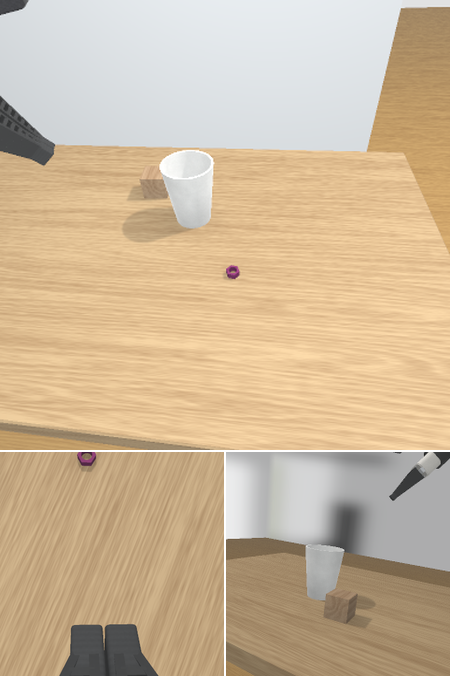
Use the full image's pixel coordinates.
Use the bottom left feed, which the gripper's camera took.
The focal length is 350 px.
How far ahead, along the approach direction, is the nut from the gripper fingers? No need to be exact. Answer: Approx. 26 cm.
